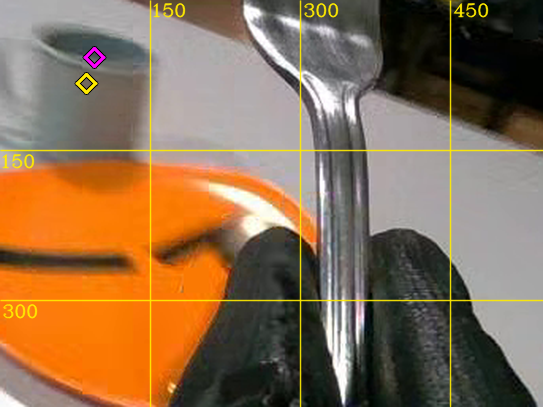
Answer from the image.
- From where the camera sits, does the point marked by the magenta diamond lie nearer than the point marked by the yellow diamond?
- No
